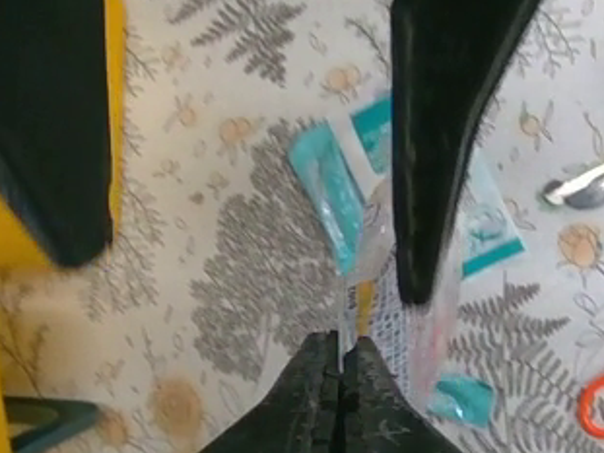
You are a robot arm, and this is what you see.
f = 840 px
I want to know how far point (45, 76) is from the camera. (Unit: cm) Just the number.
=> 13.1
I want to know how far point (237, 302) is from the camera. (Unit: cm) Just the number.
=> 41.5
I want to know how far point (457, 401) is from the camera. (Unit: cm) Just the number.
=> 37.3
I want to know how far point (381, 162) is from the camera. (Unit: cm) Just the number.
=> 38.9
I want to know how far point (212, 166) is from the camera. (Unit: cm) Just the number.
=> 42.2
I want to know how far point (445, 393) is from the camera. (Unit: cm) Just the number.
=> 37.4
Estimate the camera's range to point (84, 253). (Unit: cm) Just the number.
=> 14.7
